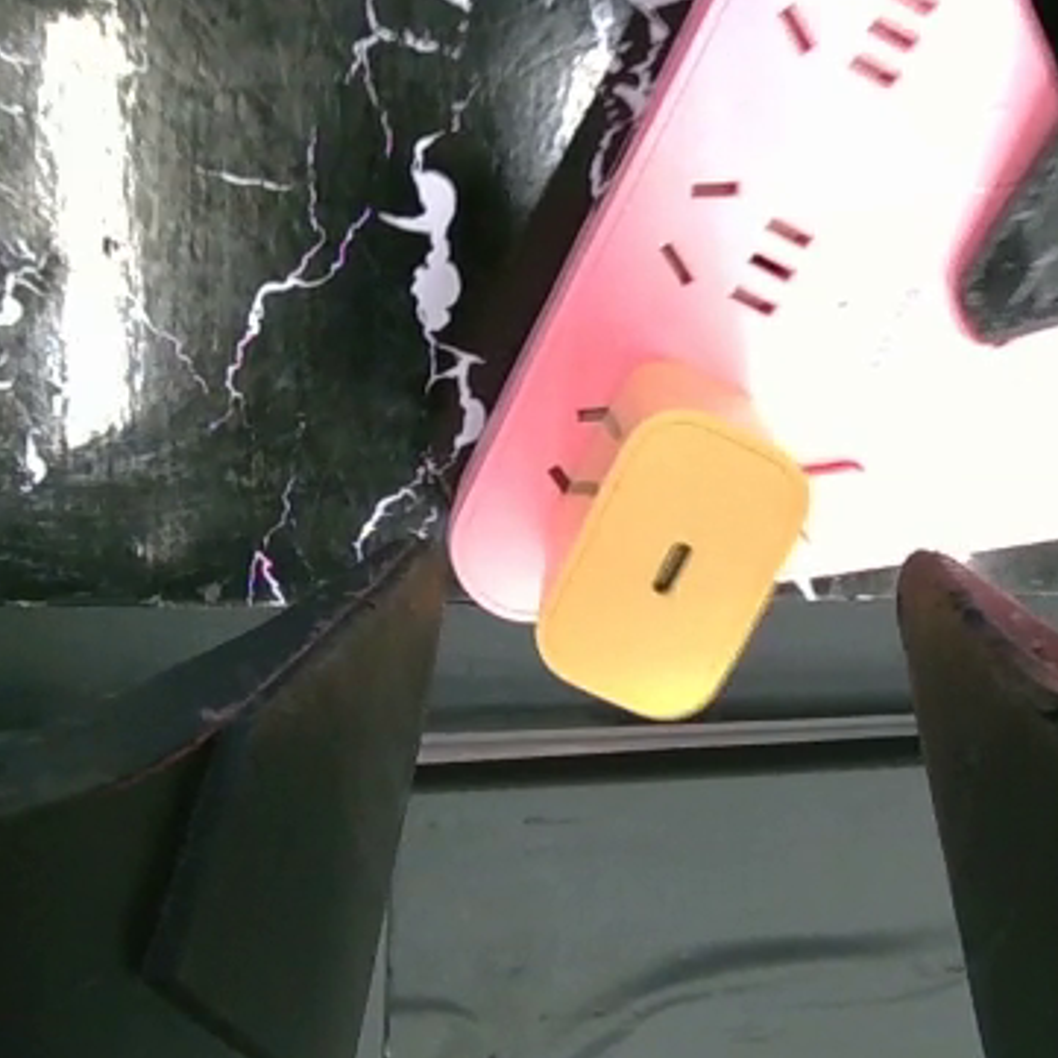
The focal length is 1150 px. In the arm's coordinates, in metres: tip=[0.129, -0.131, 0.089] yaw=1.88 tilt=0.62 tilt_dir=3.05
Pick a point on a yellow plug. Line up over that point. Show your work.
Yellow plug: pixel (684, 514)
Where the gripper would land: (651, 557)
Gap right in the picture ≈ 0.005 m
Gap up in the picture ≈ 0.006 m
Picture right, in the arm's axes = (cos(yaw), sin(yaw)) = (cos(1.88), sin(1.88)) = (-0.304, 0.953)
Picture up, in the arm's axes = (-sin(yaw), cos(yaw)) = (-0.953, -0.304)
Move = gap right × picture right + gap up × picture up = 0.005 × (-0.304, 0.953) + 0.006 × (-0.953, -0.304) = (-0.007, 0.003) m
Target = tip + move = (0.129, -0.131) + (-0.007, 0.003) = (0.122, -0.128) m
Length of the move = √((-0.007)² + 0.003²) = 0.008 m
Lined up to begin with (within 0.02 m)? 0.008 < 0.02, so yes
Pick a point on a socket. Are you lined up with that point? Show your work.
Socket: pixel (860, 92)
Where the gripper would land: (651, 557)
Gap right in the picture ≈ 0.044 m
Gap up in the picture ≈ 0.062 m
Picture right, in the arm's axes = (cos(yaw), sin(yaw)) = (cos(1.88), sin(1.88)) = (-0.304, 0.953)
Picture up, in the arm's axes = (-sin(yaw), cos(yaw)) = (-0.953, -0.304)
Move = gap right × picture right + gap up × picture up = 0.044 × (-0.304, 0.953) + 0.062 × (-0.953, -0.304) = (-0.072, 0.023) m
Target = tip + move = (0.129, -0.131) + (-0.072, 0.023) = (0.057, -0.108) m
Length of the move = √((-0.072)² + 0.023²) = 0.076 m
Lined up (within 0.02 m)? 0.076 ≥ 0.02, so no
